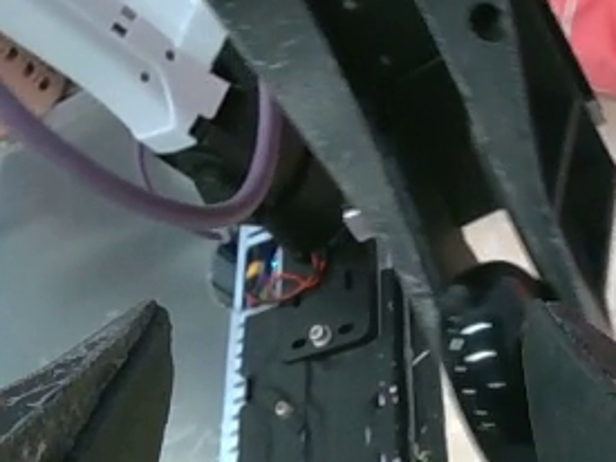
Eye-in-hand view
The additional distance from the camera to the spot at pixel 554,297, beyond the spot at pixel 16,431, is 8.9 centimeters.
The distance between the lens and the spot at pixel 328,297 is 56.2 centimeters.
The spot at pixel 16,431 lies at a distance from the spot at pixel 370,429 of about 42.8 centimeters.
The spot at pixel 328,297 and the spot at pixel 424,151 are 34.4 centimeters apart.
